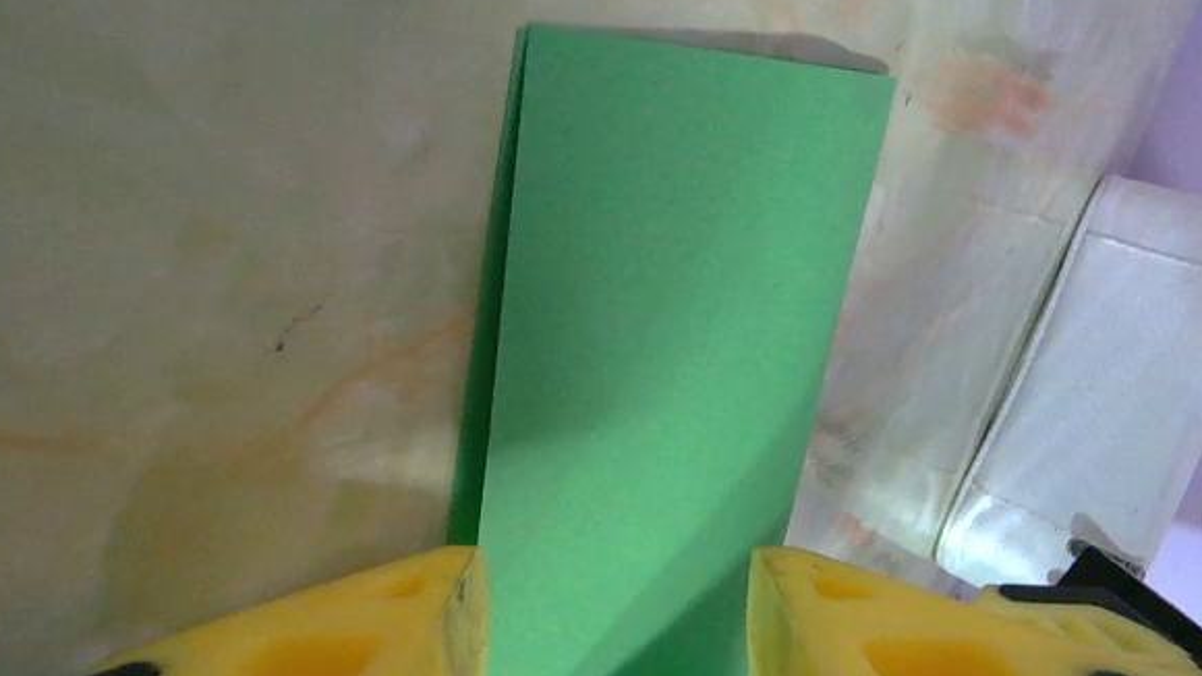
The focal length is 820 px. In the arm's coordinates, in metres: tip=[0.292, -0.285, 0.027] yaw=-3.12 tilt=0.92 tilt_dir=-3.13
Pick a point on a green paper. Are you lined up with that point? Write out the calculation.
Green paper: pixel (693, 181)
Where the gripper would land if lowered straight down: (531, 483)
Error right in the image ≈ 0.033 m
Error up in the image ≈ 0.030 m
Image right, in the arm's axes = (cos(yaw), sin(yaw)) = (cos(-3.12), sin(-3.12)) = (-1.000, -0.022)
Image up, in the arm's axes = (-sin(yaw), cos(yaw)) = (0.022, -1.000)
Move = error right * image right + error up * image up = 0.033 * (-1.000, -0.022) + 0.030 * (0.022, -1.000) = (-0.032, -0.031) m
Target = tip + move = (0.292, -0.285) + (-0.032, -0.031) = (0.260, -0.316) m
Length of the move = sqrt((-0.032)^2 + (-0.031)^2) = 0.045 m
Lined up (within 0.02 m)? 0.045 >= 0.02, so no
